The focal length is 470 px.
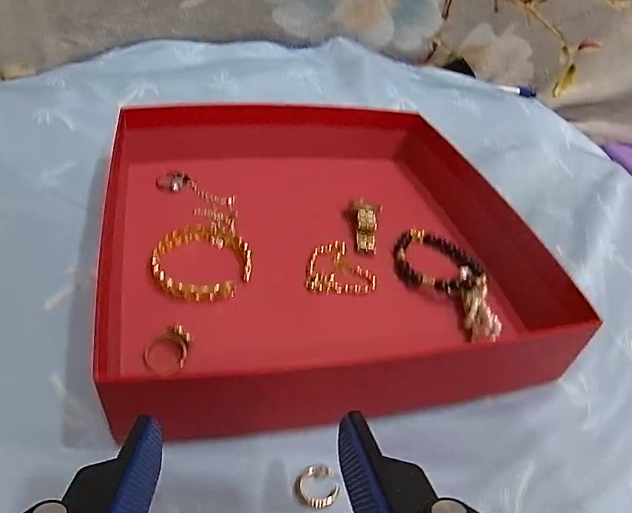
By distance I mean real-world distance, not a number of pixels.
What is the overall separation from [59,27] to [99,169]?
25.9cm

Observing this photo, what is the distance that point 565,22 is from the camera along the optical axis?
533 millimetres

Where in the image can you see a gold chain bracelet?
(199,267)

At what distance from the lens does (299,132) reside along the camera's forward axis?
365 millimetres

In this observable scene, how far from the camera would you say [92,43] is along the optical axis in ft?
1.535

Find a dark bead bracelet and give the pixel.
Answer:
[439, 261]

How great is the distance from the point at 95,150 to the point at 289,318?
22.3 cm

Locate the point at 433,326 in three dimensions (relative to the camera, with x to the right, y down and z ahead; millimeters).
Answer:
(68, 39, 261)

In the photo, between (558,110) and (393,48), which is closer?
(393,48)

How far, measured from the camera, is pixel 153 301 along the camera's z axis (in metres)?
0.236

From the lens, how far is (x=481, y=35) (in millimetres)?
559

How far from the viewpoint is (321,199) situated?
0.338 meters

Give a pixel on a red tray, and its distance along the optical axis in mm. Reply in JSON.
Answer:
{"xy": [324, 393], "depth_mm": 176}

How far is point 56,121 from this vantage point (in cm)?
35.6

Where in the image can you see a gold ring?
[167,351]

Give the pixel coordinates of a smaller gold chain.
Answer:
(341, 271)

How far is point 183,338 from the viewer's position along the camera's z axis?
212 millimetres

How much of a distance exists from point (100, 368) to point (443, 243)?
23.7cm

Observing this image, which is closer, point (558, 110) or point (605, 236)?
point (605, 236)

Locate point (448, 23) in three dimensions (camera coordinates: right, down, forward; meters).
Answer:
(0.180, -0.303, 0.543)

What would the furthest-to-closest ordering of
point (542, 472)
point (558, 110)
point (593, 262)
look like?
point (558, 110) → point (593, 262) → point (542, 472)

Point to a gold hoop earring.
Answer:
(314, 486)

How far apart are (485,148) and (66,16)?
47.6 cm
